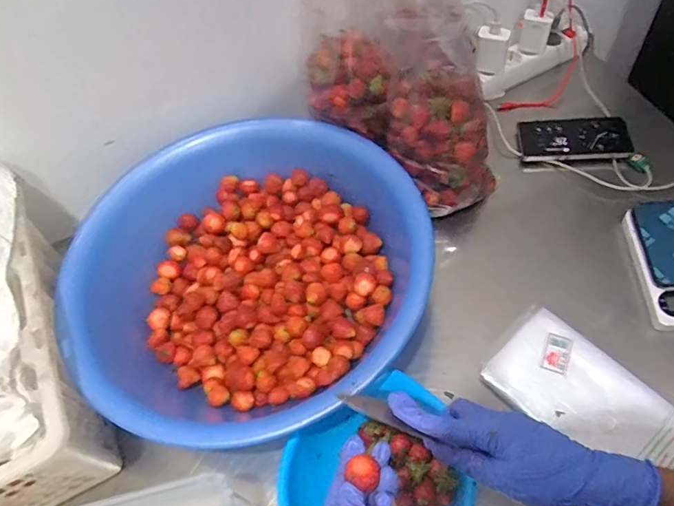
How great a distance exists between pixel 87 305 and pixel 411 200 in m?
0.385

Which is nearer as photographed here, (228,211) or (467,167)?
(467,167)

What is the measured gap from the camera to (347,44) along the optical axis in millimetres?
593

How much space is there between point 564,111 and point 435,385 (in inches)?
20.62

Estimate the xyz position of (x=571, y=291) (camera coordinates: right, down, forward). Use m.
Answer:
(0.313, 0.051, 0.632)

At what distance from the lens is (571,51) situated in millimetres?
801

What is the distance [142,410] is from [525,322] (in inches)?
17.09

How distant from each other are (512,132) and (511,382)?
404mm

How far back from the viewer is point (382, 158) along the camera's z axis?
62.5 centimetres

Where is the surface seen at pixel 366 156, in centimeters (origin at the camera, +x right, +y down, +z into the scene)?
(3.9, -12.1, 63.3)

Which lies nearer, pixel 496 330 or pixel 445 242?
pixel 496 330

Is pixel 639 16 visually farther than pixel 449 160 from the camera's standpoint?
Yes

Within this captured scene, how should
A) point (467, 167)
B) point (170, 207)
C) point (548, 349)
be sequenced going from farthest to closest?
point (170, 207), point (467, 167), point (548, 349)

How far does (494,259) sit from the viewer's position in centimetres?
68.7

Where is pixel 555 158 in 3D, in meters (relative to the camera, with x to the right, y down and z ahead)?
(0.333, -0.143, 0.730)

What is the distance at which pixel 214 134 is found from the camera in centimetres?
68.5

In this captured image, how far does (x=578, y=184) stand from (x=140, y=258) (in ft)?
2.016

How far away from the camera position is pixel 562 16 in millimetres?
753

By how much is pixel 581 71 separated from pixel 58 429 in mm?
827

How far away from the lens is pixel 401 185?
0.609m

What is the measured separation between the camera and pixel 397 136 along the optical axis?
0.631 m

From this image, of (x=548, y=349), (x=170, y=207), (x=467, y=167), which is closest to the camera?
(x=548, y=349)

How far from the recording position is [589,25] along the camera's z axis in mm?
815
